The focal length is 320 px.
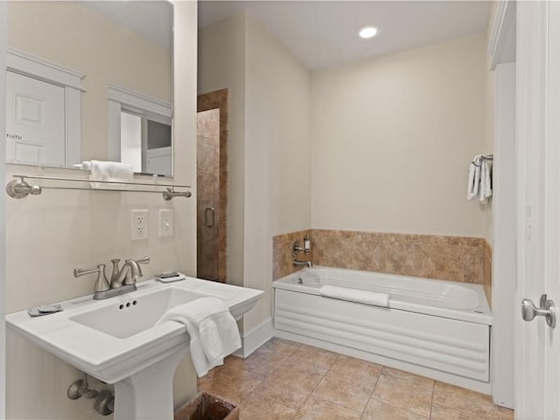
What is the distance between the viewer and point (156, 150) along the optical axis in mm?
1566

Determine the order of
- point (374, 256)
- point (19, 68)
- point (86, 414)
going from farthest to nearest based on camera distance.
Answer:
point (374, 256) > point (86, 414) > point (19, 68)

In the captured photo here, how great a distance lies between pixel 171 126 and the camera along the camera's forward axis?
163cm

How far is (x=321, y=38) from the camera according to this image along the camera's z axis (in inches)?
112

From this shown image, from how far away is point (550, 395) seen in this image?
842 millimetres

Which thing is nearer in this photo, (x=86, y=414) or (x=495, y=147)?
(x=86, y=414)

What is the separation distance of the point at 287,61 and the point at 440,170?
5.83 feet

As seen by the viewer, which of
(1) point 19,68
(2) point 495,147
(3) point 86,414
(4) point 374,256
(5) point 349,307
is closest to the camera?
(1) point 19,68

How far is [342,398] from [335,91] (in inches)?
112

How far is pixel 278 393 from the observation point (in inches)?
78.8

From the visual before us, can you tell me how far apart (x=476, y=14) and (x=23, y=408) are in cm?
353

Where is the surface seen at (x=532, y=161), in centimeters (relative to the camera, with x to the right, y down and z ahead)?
(81, -15, 101)

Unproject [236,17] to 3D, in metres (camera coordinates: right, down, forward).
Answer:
(-0.34, -1.51, 2.50)

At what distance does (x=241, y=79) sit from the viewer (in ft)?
8.20

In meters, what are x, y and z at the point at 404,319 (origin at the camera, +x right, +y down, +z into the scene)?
(0.90, 0.79, 2.31)

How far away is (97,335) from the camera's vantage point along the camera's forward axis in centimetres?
96

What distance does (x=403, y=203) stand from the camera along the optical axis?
3.12 metres

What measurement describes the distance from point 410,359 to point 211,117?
2.63 m

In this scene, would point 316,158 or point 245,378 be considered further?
point 316,158

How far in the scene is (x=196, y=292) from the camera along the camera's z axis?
141 centimetres

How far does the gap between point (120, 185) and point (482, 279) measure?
2.87m

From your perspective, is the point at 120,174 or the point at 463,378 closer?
the point at 120,174

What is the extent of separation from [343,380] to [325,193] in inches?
75.4
